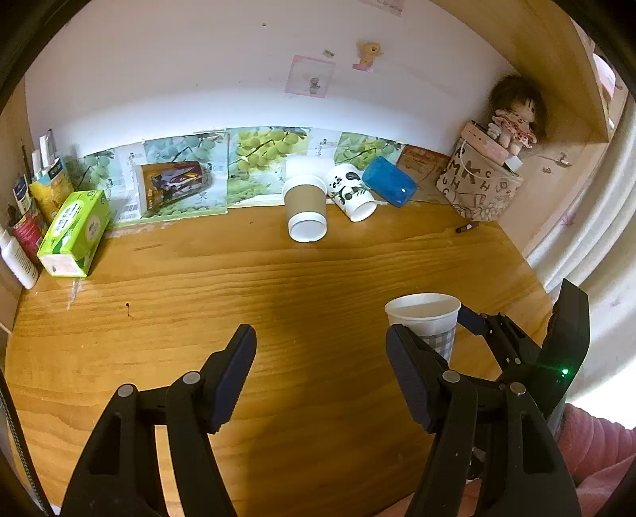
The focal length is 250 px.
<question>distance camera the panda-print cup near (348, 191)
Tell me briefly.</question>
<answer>The camera sees the panda-print cup near (348, 191) at a depth of 37.7 cm.</answer>
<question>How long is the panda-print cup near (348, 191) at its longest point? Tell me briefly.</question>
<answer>Measured along its longest side, the panda-print cup near (348, 191) is about 10.1 cm.</answer>
